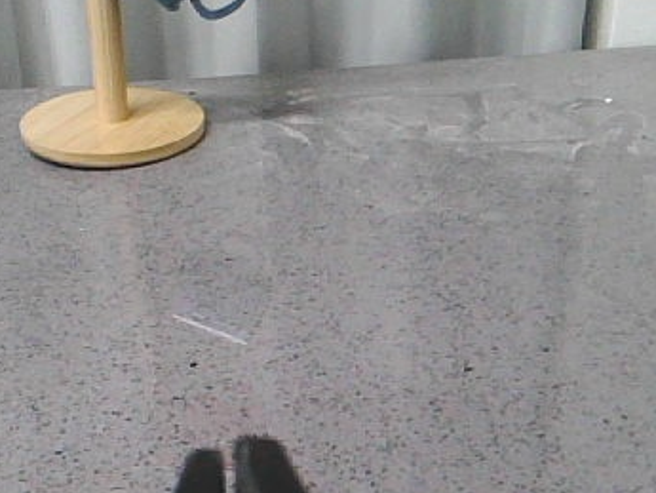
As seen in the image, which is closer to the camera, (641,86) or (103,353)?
(103,353)

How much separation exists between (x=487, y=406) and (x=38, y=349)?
0.622ft

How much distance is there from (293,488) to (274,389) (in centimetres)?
27.0

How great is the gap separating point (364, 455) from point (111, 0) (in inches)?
14.75

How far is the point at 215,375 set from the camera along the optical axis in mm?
376

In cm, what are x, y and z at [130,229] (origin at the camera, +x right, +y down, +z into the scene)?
(-10.8, -0.9, 50.3)

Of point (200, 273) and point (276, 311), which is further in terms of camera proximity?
point (200, 273)

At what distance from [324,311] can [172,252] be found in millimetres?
100

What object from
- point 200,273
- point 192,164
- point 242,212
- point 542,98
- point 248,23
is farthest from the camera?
point 248,23

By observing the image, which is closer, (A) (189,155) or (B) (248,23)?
(A) (189,155)

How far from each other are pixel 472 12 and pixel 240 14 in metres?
0.194

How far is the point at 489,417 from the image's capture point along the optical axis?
13.85 inches

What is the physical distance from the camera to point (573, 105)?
669 millimetres

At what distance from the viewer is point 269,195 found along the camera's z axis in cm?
54.2

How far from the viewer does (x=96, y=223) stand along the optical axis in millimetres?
511

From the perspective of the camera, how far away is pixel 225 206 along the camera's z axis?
0.529 m

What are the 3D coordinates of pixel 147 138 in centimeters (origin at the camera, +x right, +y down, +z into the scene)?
(-11.7, -7.0, 59.7)

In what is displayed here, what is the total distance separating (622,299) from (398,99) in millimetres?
307

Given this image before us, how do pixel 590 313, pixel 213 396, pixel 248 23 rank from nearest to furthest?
1. pixel 213 396
2. pixel 590 313
3. pixel 248 23

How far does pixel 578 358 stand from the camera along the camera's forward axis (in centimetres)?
38.7

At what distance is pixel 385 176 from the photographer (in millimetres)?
565

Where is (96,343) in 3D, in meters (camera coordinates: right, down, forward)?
(-0.101, 0.042, 0.399)

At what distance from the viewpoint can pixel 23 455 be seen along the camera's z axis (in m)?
0.332
